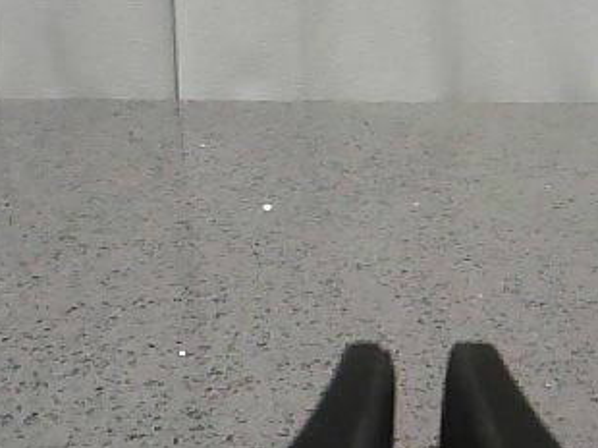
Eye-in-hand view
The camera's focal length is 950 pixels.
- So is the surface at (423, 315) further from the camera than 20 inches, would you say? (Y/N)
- N
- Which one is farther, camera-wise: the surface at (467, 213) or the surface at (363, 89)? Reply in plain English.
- Given the surface at (467, 213) and the surface at (363, 89), the farther one from the lens is the surface at (363, 89).
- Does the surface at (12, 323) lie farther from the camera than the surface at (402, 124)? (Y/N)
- N
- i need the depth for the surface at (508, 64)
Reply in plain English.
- The range from the camera to the surface at (508, 64) is 24.9 inches.
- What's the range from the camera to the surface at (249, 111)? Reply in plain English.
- The image puts the surface at (249, 111) at a depth of 24.4 inches.
